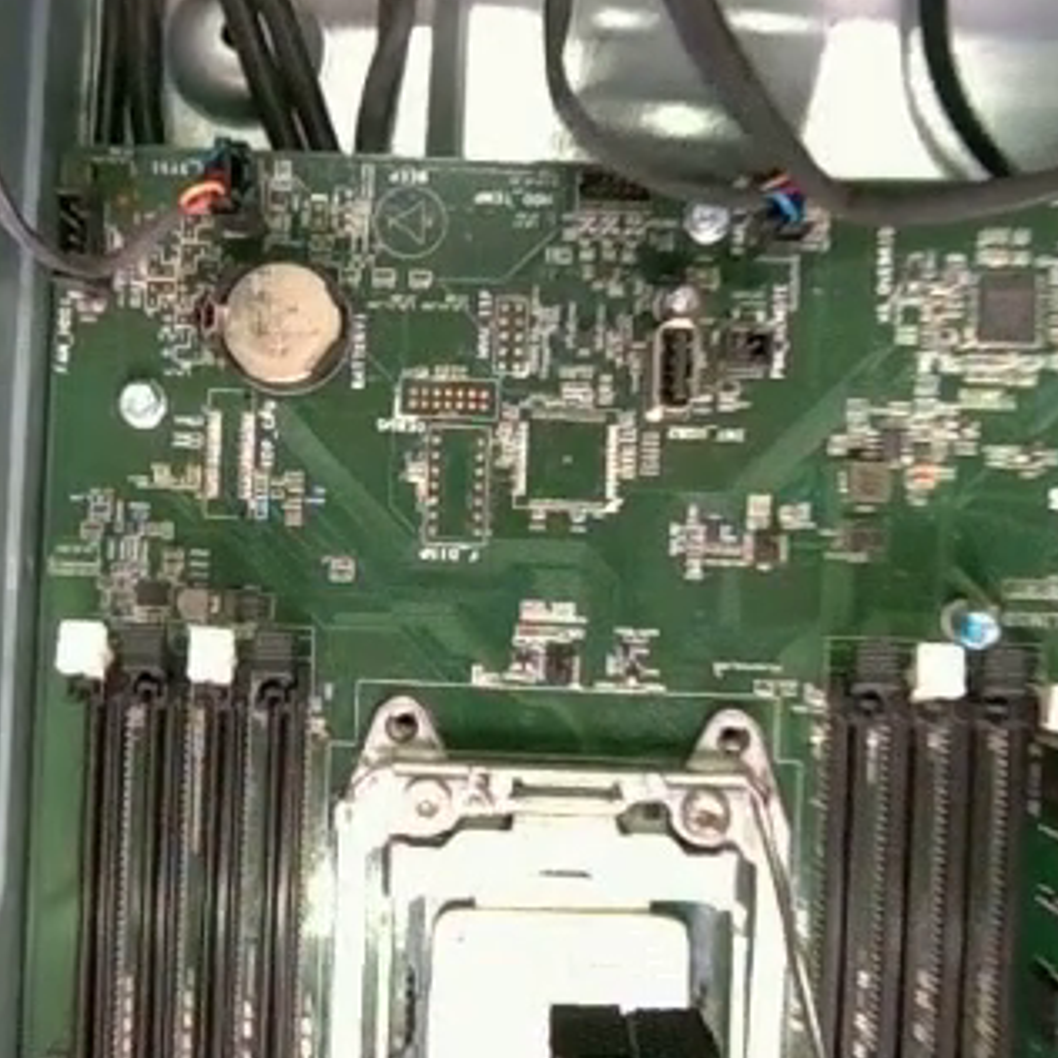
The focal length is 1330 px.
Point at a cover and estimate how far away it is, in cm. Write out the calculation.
Position in the image: (540, 808)
Endpoints: (330, 927), (799, 939)
Size in the image = sqrt((799 - 330)**2 + (939 - 927)**2) = 469 px
Actual size ~ 7.9 cm
Depth = focal length * actual size / size in the image = 1330 * 7.9 / 469 = 22.4 cm
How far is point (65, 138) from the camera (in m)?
0.23
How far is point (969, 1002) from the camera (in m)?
0.22
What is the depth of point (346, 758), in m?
0.22
